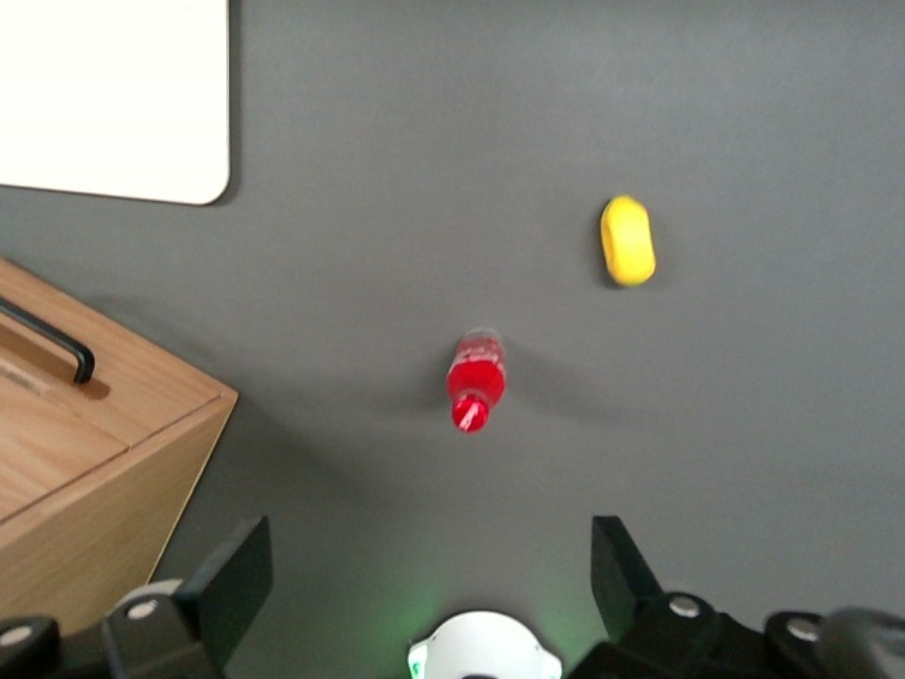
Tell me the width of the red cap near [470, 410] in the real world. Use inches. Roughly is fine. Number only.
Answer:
1
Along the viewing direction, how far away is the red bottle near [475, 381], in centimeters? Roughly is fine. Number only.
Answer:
45
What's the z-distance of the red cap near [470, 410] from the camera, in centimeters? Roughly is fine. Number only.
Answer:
41
